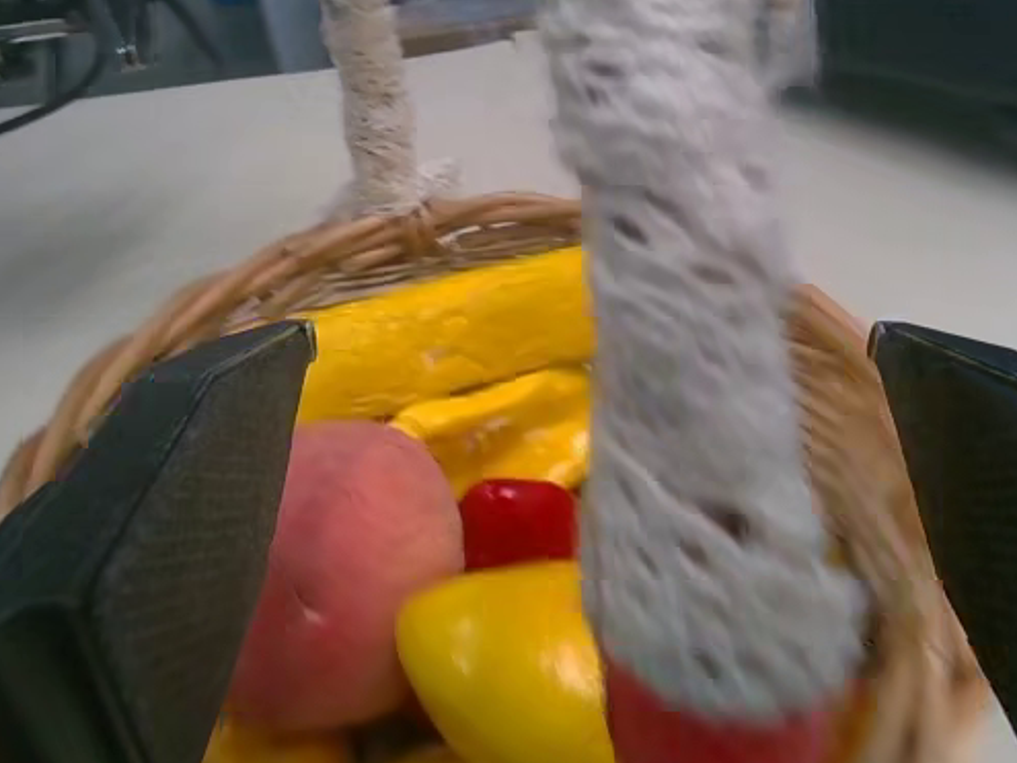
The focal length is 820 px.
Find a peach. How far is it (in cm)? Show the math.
Pixel: (368, 529)
Endpoints: (321, 727), (395, 429)
Size in the image = sqrt((395 - 321)**2 + (727 - 429)**2) = 307 px
Real size ~ 5.9 cm
Depth = focal length * real size / size in the image = 820 * 5.9 / 307 = 15.8 cm
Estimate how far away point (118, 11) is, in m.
0.27
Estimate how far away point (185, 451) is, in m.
0.07
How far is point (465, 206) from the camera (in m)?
0.24
